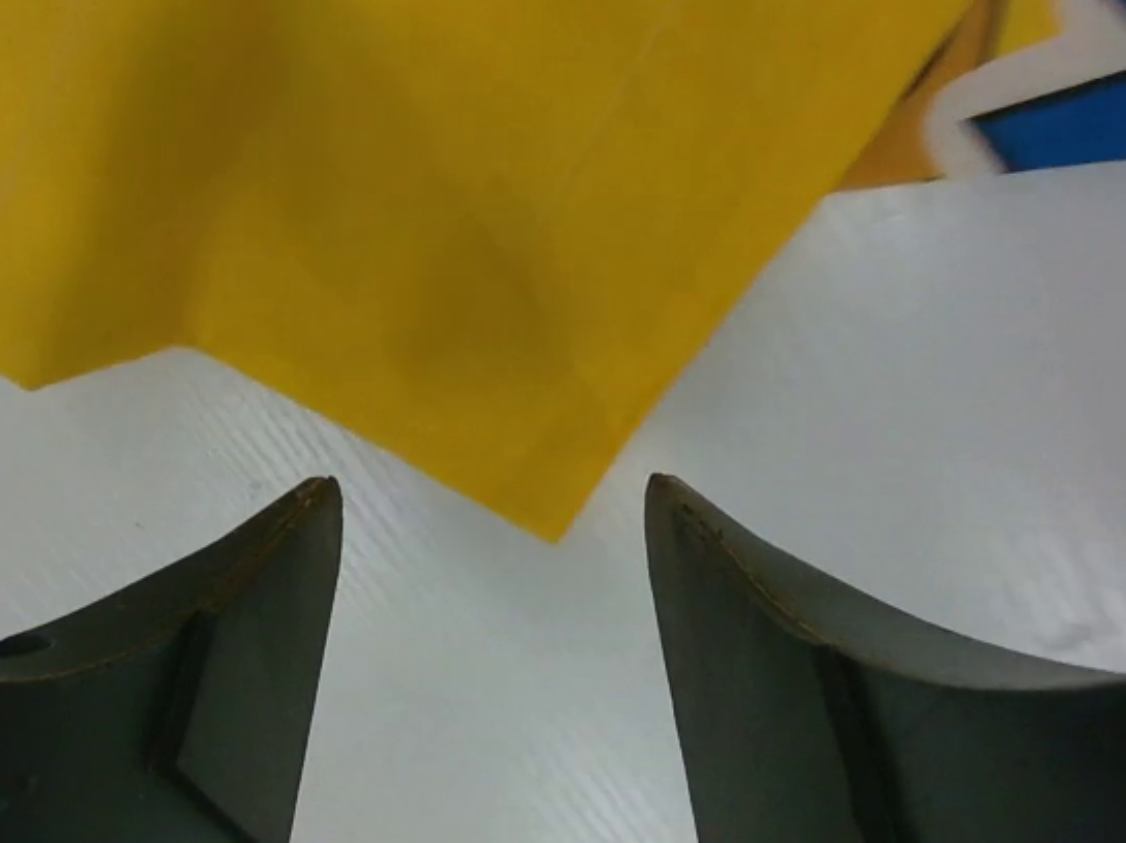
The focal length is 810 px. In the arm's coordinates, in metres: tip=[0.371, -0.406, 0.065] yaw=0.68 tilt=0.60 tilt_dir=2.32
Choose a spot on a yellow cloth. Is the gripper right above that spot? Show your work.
Yellow cloth: at (449, 164)
Spot straight below the gripper: (498, 449)
Offset right in the image ≈ -0.010 m
Offset up in the image ≈ 0.059 m
Image right, in the arm's axes = (cos(yaw), sin(yaw)) = (cos(0.68), sin(0.68)) = (0.778, 0.629)
Image up, in the arm's axes = (-sin(yaw), cos(yaw)) = (-0.629, 0.778)
Move = offset right · image right + offset up · image up = -0.010 · (0.778, 0.629) + 0.059 · (-0.629, 0.778) = (-0.045, 0.040) m
Goal = tip + move = (0.371, -0.406) + (-0.045, 0.040) = (0.326, -0.366) m
Distance to move = √((-0.045)² + 0.040²) = 0.060 m
Lined up (within 0.02 m)? 0.060 ≥ 0.02, so no
